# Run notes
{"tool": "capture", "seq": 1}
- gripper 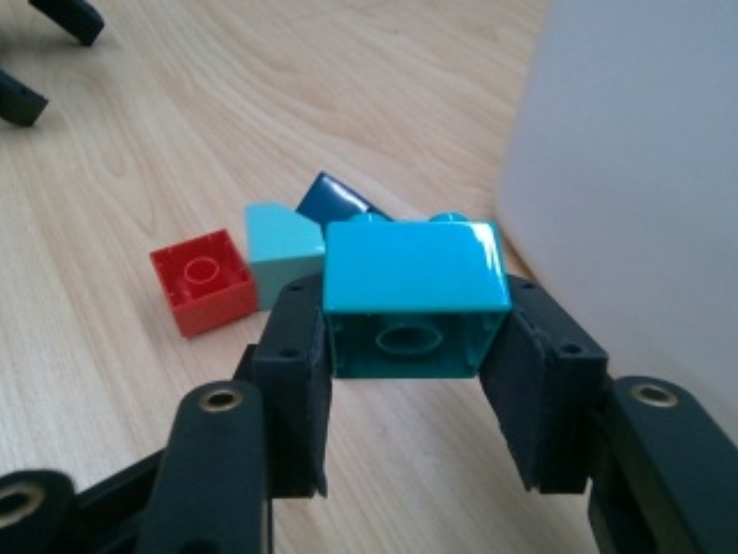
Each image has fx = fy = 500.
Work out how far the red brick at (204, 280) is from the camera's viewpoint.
Approx. 0.189m

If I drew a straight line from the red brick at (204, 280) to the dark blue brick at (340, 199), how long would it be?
Approx. 0.066m

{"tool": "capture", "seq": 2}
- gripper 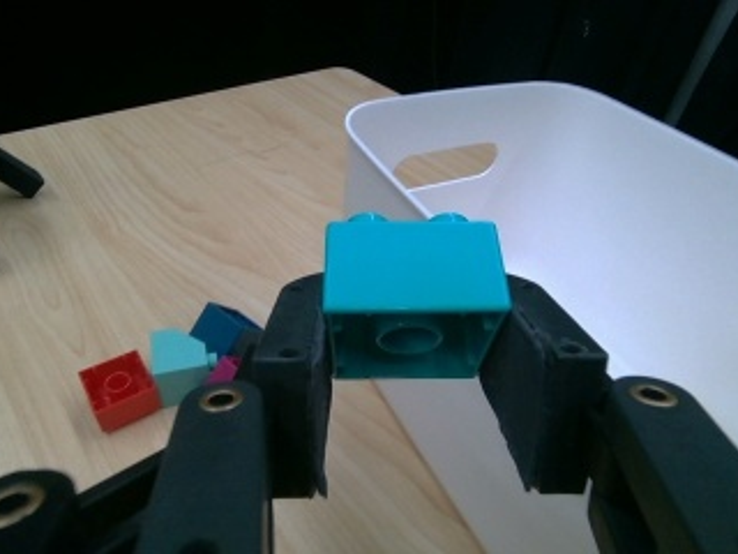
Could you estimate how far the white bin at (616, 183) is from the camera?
Approx. 0.314m

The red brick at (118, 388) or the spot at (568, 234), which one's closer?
The red brick at (118, 388)

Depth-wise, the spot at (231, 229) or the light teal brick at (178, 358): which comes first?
The light teal brick at (178, 358)

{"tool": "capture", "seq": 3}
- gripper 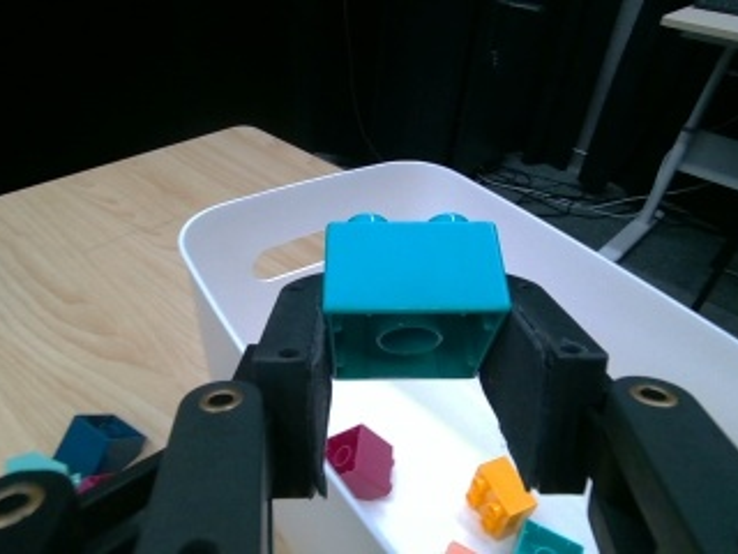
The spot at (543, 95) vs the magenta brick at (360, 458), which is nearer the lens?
The magenta brick at (360, 458)

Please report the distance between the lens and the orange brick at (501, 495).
Approx. 0.275m

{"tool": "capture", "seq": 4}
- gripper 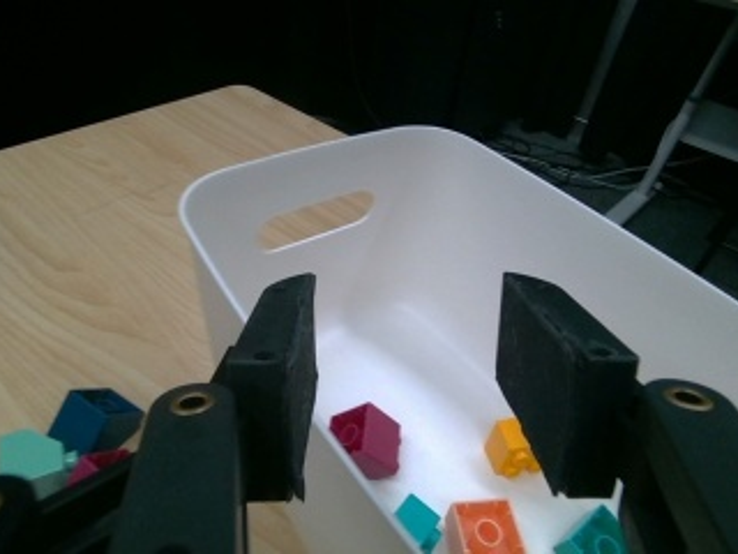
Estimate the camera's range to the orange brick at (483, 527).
Approx. 0.250m

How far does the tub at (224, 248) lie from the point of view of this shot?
Approx. 0.267m

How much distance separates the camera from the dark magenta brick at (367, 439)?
Approx. 0.270m

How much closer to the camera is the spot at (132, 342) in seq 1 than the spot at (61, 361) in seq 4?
0.134m

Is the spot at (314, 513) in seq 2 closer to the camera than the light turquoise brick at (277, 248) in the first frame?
No

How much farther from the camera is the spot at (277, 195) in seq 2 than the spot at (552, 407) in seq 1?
0.381m

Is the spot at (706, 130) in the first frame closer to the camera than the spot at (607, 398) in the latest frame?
No

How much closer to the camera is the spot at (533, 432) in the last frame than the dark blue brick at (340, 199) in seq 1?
0.128m

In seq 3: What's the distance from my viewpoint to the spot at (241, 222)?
Approx. 0.279m

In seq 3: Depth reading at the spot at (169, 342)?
Approx. 0.383m

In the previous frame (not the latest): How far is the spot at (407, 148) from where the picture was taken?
Approx. 1.652m

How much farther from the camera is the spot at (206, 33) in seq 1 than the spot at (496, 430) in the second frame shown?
0.167m

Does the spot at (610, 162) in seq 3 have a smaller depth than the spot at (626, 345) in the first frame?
No

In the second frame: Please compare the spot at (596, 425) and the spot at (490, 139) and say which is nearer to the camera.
The spot at (596, 425)

